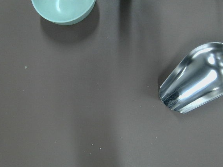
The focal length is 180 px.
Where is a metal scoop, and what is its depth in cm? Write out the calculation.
Pixel: (195, 79)
Opposite edges: (184, 57), (207, 102)
Size in the image = √((207 − 184)² + (102 − 57)²) = 51 px
Physical size ≈ 9.5 cm
Depth = focal length × physical size ÷ size in the image = 180 × 9.5 ÷ 51 = 33.5 cm
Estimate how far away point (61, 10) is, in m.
0.395
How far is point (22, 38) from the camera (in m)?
0.414
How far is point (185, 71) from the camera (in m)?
0.340
